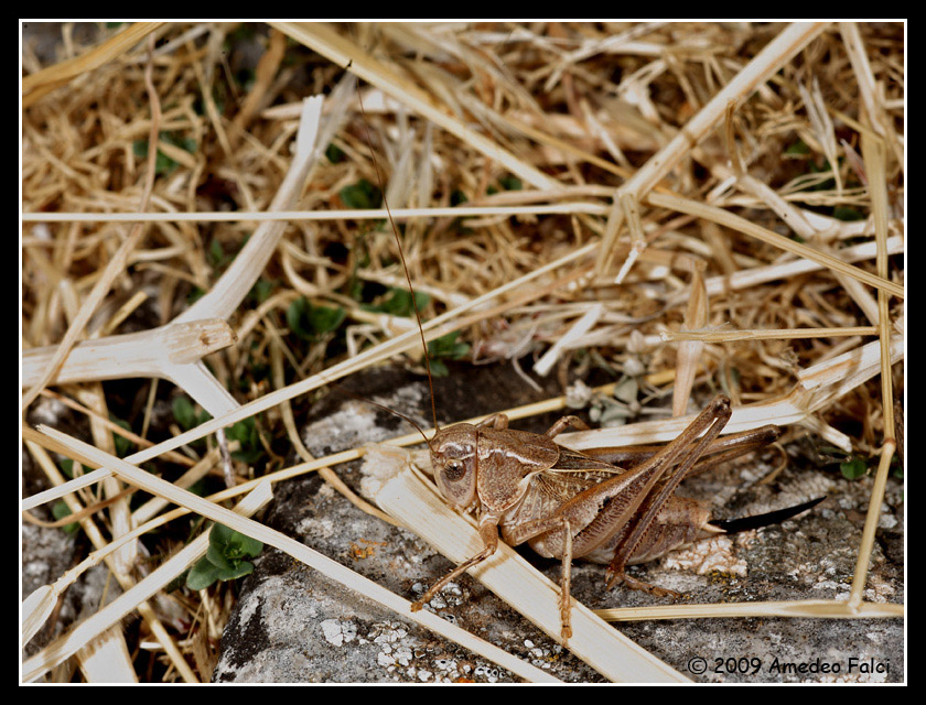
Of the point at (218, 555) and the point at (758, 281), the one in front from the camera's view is the point at (218, 555).
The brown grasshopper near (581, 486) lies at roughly 8.3 cm from the camera.
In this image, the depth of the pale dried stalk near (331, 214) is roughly 9.5 cm.
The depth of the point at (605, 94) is 12.1 cm.
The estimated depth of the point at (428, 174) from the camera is 11.3 cm.
